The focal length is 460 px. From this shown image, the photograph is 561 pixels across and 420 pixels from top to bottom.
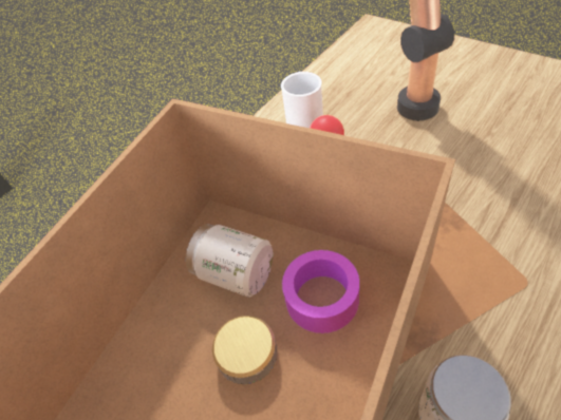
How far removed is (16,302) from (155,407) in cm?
22.5

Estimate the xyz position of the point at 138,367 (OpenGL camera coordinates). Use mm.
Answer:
(-197, -220, -639)

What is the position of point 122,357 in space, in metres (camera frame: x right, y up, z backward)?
(-0.225, -0.209, -0.652)

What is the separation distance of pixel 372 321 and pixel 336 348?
6.5 centimetres

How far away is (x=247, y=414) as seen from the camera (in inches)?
22.92

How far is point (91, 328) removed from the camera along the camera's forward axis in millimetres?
626

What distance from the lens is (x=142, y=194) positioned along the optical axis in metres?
0.65

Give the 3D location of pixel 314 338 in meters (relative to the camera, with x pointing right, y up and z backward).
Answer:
(0.047, -0.178, -0.635)

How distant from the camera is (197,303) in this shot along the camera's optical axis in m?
0.69

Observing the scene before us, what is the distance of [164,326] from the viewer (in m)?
0.68

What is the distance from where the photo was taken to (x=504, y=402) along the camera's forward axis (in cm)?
46.9

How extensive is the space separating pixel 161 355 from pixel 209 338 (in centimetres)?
7.1

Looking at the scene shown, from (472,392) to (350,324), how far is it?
0.20 metres

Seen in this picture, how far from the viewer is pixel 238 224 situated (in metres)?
0.78

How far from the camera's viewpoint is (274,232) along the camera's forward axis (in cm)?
76.0

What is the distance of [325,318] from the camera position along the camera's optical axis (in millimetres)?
603
